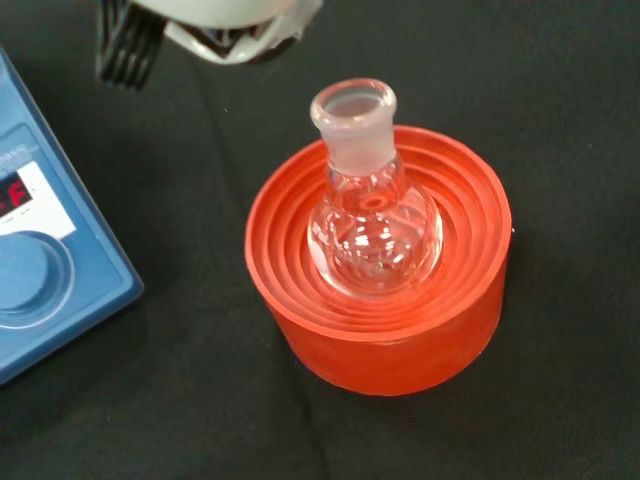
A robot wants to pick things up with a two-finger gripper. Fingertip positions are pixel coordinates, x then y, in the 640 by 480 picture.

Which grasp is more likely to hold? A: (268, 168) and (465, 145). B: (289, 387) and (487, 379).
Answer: A

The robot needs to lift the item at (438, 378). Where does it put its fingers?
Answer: [[289, 154], [432, 126]]

